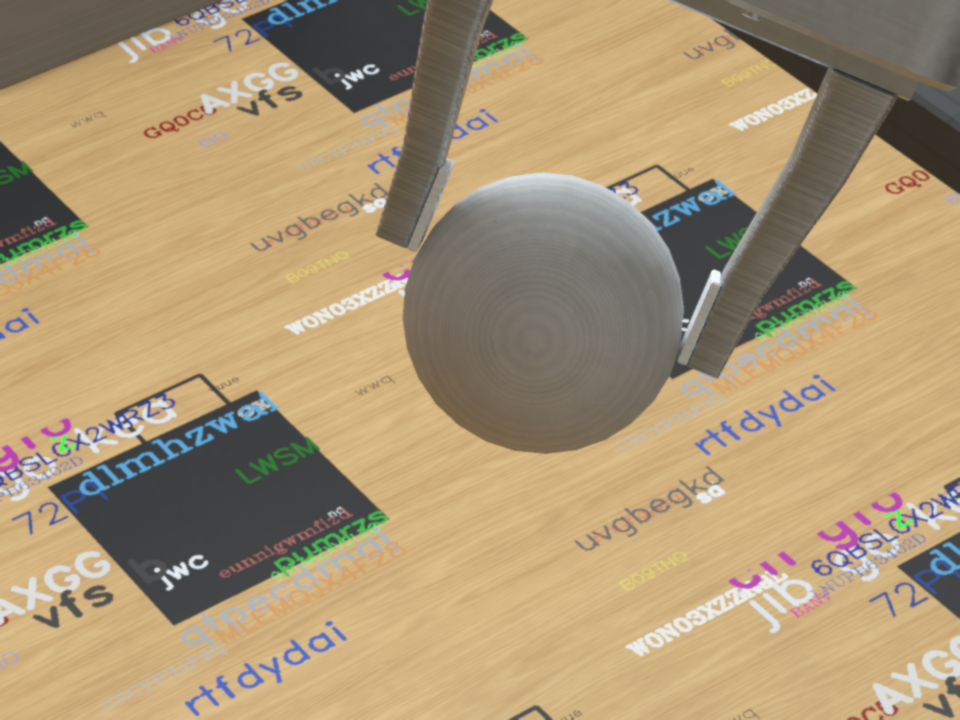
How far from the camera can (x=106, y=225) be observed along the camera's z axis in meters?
2.323

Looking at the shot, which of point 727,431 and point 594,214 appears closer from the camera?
point 594,214

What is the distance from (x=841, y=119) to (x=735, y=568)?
1.304 m

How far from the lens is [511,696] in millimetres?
1943

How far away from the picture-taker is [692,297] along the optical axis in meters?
2.234

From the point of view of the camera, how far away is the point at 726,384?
2.161m

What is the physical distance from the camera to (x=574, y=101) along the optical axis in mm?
2422

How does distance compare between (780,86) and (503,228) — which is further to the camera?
(780,86)

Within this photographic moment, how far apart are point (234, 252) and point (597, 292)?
1.578 metres

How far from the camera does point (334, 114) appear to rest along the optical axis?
2.420m

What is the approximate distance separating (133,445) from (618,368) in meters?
1.426

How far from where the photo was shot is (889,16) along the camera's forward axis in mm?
719

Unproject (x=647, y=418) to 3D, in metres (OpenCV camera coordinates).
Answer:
(0.112, 0.039, 2.137)

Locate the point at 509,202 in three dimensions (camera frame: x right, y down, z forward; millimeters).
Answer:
(7, -36, 740)

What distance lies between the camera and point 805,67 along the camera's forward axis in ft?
3.890

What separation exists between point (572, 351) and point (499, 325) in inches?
0.70

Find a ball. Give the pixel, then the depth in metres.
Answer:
(543,313), 0.727 metres
